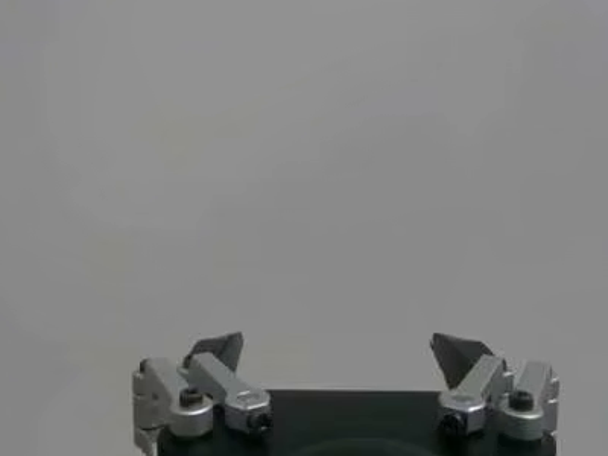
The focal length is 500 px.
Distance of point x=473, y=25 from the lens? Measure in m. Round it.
It's roughly 0.47 m from the lens.
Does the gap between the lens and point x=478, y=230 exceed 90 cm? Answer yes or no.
No
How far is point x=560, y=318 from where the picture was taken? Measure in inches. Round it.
Approximately 16 in.
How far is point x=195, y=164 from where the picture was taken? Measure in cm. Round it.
That's 61 cm.
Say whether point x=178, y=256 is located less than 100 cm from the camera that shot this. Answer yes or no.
Yes
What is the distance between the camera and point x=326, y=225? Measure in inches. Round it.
Its depth is about 20 in.
